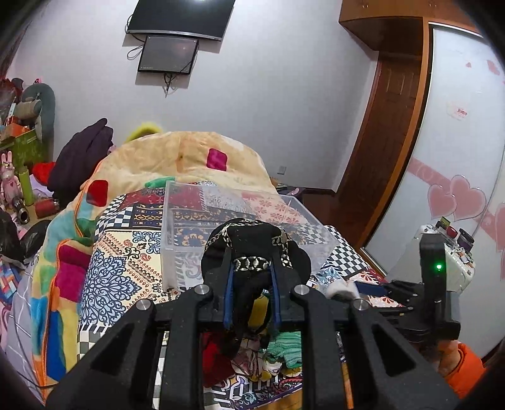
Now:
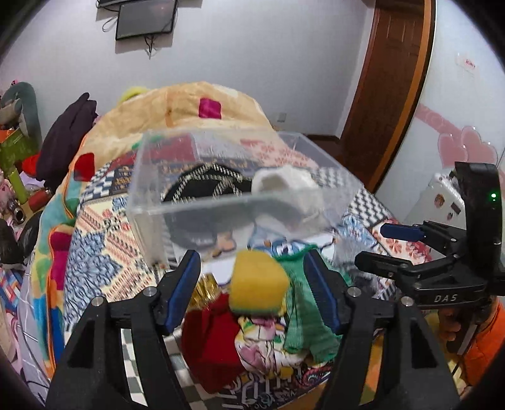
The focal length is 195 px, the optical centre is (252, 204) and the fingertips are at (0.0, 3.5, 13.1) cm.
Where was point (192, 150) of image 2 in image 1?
[200, 200]
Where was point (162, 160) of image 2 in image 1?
[175, 206]
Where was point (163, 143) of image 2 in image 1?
[176, 190]
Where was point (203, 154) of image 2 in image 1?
[209, 204]
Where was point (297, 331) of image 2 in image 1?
[275, 344]
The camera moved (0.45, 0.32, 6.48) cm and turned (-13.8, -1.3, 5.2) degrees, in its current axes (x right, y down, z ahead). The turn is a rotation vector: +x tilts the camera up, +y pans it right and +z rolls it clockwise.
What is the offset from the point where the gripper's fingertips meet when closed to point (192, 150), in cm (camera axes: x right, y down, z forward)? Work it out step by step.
In image 1: (200, 200)
Lens distortion: too large to triangulate
Depth: about 27.1 cm
Right of the camera: about -8.9 cm
Down from the camera: about -7.9 cm
From the fingertips = (right, down, depth) - fingertips = (-8.9, -7.9, 27.1) - (0.0, 3.5, 13.1) = (-8.9, -11.4, 14.0) cm
Between the fingers? no
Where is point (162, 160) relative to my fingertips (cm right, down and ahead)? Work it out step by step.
In image 1: (175, 206)
Lens distortion: too large to triangulate
Depth: about 26.1 cm
Right of the camera: about -13.4 cm
Down from the camera: about -6.4 cm
From the fingertips = (right, down, depth) - fingertips = (-13.4, -6.4, 26.1) - (0.0, 3.5, 13.1) = (-13.4, -9.9, 13.0) cm
Between the fingers? no
